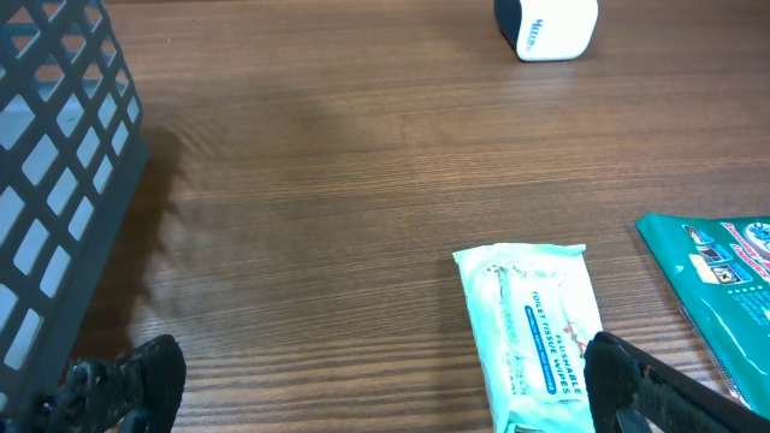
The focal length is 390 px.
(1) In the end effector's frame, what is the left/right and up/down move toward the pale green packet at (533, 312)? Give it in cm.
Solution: 8.3cm right; 7.1cm down
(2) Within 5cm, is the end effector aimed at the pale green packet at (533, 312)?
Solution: no
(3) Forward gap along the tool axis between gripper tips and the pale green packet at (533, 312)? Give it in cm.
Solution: 10.1cm
